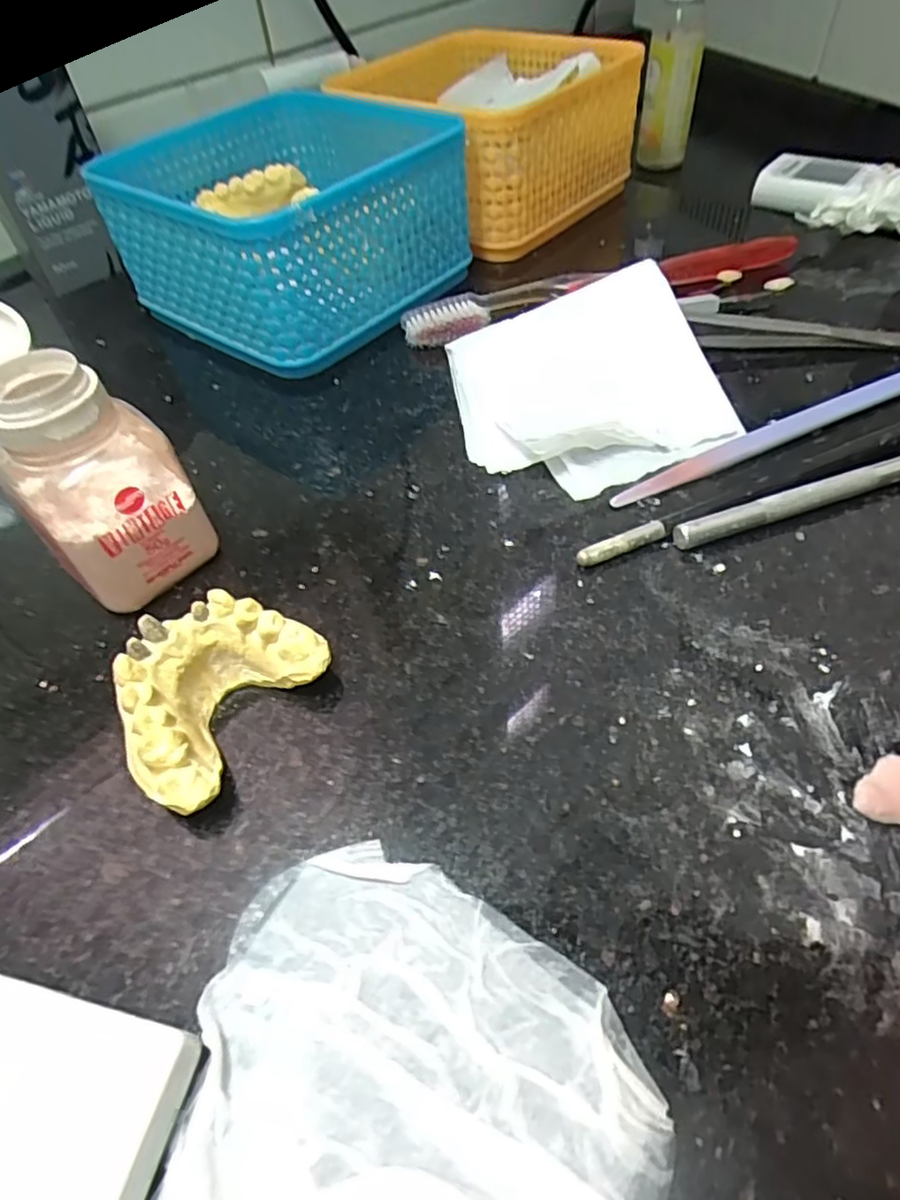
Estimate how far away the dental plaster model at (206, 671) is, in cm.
16.7
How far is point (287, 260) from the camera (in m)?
0.27
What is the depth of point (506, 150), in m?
0.33
